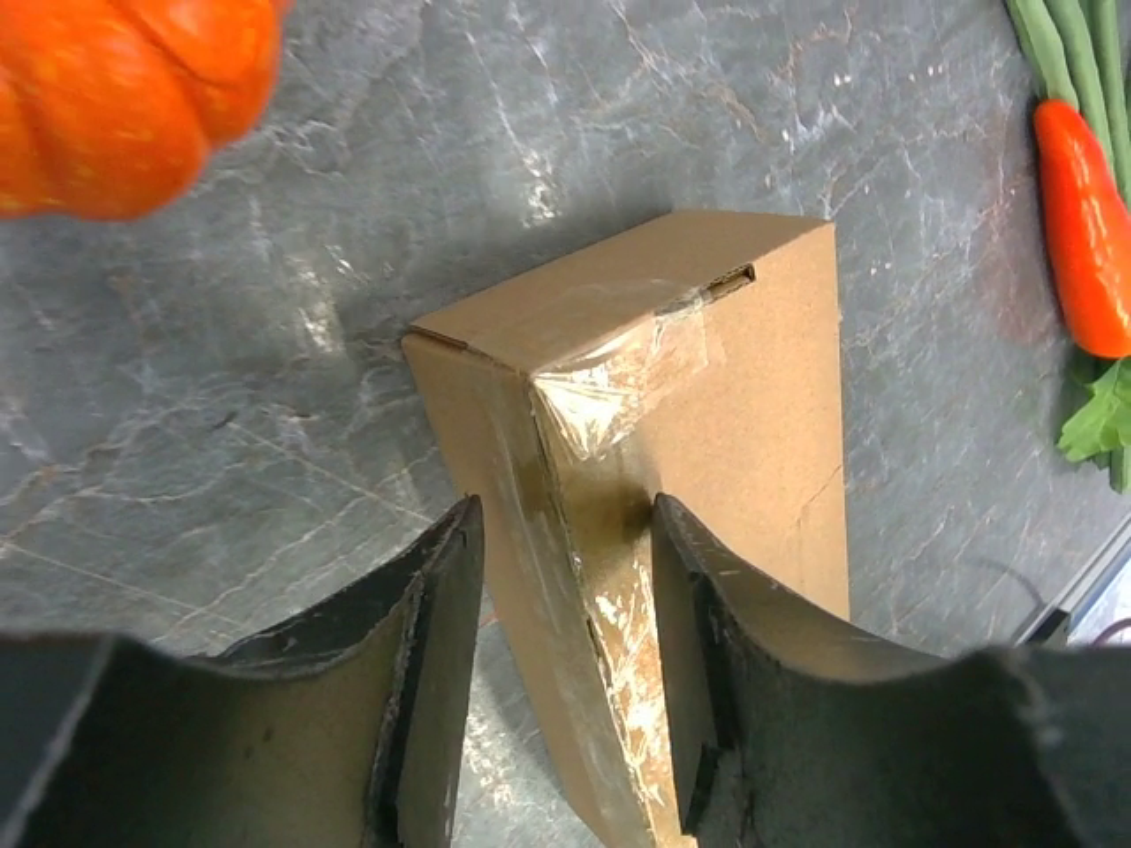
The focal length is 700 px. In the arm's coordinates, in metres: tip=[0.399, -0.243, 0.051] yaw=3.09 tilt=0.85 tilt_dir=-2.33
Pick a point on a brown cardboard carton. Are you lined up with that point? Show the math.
Brown cardboard carton: at (665, 357)
Spot straight below the gripper: (565, 516)
Error right in the image ≈ 0.013 m
Error up in the image ≈ 0.035 m
Image right, in the arm's axes = (cos(yaw), sin(yaw)) = (cos(3.09), sin(3.09)) = (-0.999, 0.052)
Image up, in the arm's axes = (-sin(yaw), cos(yaw)) = (-0.052, -0.999)
Move = error right * image right + error up * image up = 0.013 * (-0.999, 0.052) + 0.035 * (-0.052, -0.999) = (-0.015, -0.034) m
Goal = tip + move = (0.399, -0.243) + (-0.015, -0.034) = (0.384, -0.277) m
Distance to move = sqrt((-0.015)^2 + (-0.034)^2) = 0.037 m
Lined up (within 0.02 m)? 0.037 >= 0.02, so no
